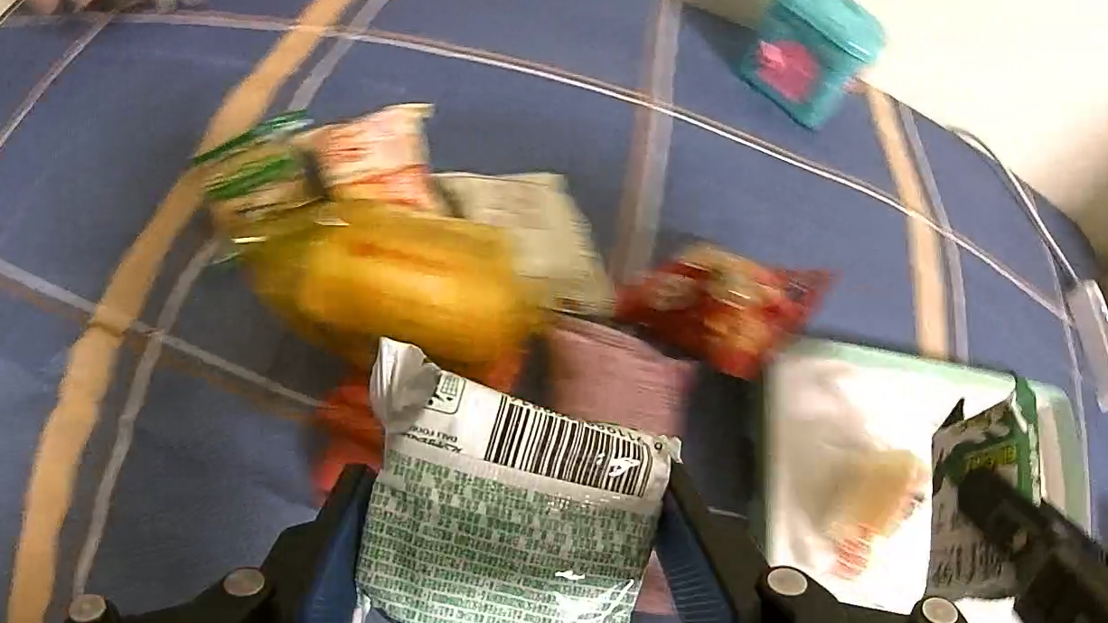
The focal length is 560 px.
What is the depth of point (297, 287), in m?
0.172
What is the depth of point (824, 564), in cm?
21.2
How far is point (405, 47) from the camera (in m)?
0.308
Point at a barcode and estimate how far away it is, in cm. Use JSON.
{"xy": [534, 439], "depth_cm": 9.8}
